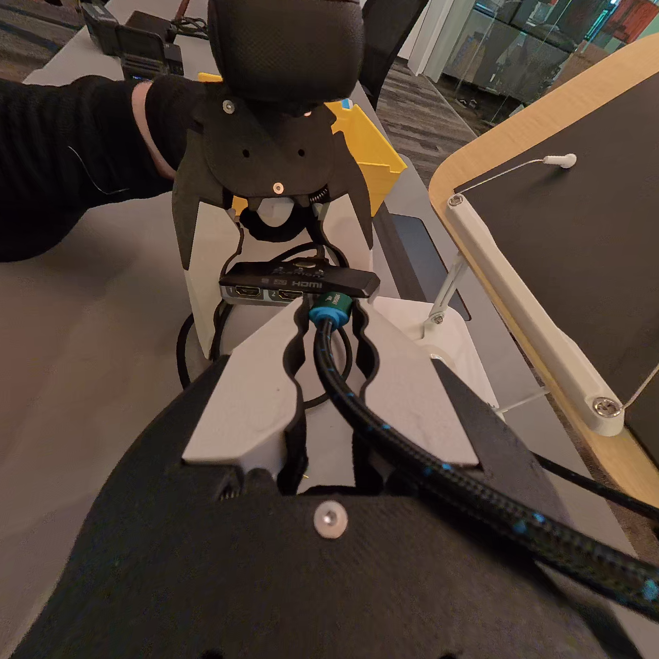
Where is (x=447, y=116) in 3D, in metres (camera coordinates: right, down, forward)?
(1.449, -2.614, 3.399)

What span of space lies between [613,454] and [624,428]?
1.7 centimetres

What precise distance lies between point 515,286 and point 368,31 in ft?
5.659

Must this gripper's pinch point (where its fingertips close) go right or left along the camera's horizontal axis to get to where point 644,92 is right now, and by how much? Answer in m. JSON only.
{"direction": "right", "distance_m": 0.253}

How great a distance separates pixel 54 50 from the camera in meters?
1.804

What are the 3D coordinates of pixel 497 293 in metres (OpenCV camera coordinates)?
(0.135, -0.029, 0.222)

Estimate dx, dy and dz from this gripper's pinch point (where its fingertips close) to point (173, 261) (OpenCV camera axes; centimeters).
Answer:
(-19.7, -7.1, 19.5)

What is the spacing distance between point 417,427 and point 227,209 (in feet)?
0.525

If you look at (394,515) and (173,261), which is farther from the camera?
(173,261)

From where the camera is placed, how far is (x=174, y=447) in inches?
2.57

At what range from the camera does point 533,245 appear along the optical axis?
221 millimetres

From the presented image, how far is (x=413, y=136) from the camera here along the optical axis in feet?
9.020

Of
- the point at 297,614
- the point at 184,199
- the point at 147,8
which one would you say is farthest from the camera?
the point at 147,8

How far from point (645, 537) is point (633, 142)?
166.0 cm

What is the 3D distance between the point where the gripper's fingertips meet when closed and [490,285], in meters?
0.157

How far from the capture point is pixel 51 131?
21.4 centimetres

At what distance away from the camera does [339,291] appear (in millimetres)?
155

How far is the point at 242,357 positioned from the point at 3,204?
1.108 feet

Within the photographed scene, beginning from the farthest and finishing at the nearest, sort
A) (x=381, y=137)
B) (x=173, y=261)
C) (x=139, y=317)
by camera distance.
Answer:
(x=381, y=137), (x=173, y=261), (x=139, y=317)

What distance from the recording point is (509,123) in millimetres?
272

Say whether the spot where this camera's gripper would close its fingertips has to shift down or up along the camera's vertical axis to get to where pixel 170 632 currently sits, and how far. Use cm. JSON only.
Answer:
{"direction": "down", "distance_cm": 5.6}

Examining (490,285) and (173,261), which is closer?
(490,285)

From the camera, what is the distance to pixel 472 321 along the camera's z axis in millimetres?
442

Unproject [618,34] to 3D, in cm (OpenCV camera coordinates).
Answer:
(364.3, -372.1, 348.3)

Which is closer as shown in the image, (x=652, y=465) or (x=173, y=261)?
(x=652, y=465)

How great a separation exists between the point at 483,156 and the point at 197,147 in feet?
0.872

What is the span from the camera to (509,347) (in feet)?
1.420
